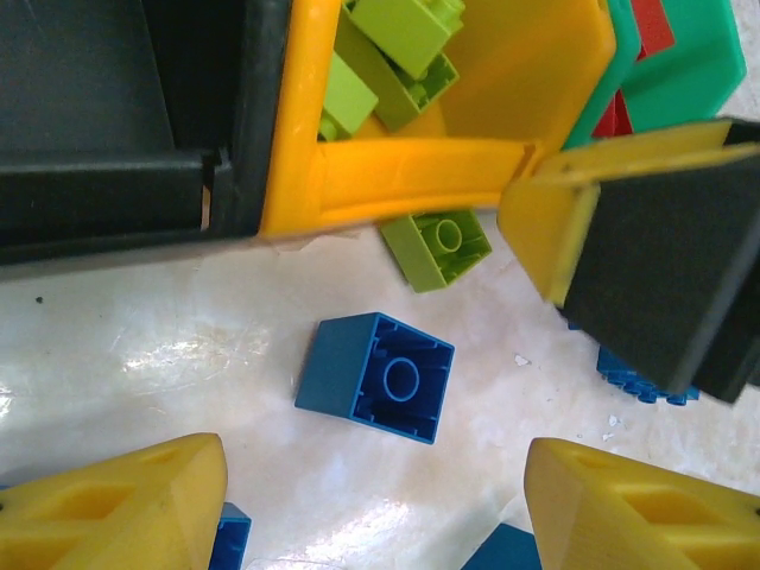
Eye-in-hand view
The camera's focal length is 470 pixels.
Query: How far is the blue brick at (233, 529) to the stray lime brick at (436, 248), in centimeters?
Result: roughly 11.7 centimeters
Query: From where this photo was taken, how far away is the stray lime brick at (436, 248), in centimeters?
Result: Estimated at 18.3 centimeters.
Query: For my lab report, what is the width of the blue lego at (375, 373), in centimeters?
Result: Approximately 3.2 centimeters.
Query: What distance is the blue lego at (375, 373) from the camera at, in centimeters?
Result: About 14.5 centimeters.
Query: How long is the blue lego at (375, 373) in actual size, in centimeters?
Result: 4.9 centimeters, roughly.
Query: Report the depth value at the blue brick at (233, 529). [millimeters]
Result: Roughly 128 millimeters from the viewpoint.
